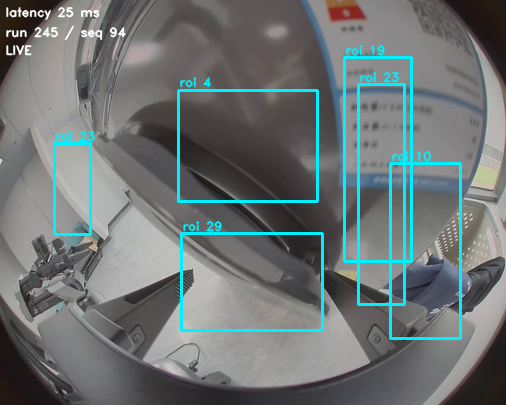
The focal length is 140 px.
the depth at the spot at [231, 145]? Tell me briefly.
Maybe 2.7 inches.
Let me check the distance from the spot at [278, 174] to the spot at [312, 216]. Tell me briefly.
Around 1.3 inches, point to point.
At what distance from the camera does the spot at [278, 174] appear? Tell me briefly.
2.6 inches, roughly.
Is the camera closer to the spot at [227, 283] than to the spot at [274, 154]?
Nope
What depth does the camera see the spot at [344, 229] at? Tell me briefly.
The depth is 2.8 inches.
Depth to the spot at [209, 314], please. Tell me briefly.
21.3 inches or so.
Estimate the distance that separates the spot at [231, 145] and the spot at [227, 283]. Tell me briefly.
Somewhere around 29.4 inches.
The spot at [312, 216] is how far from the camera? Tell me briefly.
Estimated at 3.0 inches.
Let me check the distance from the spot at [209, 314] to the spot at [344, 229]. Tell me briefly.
About 30.2 inches, straight-line.
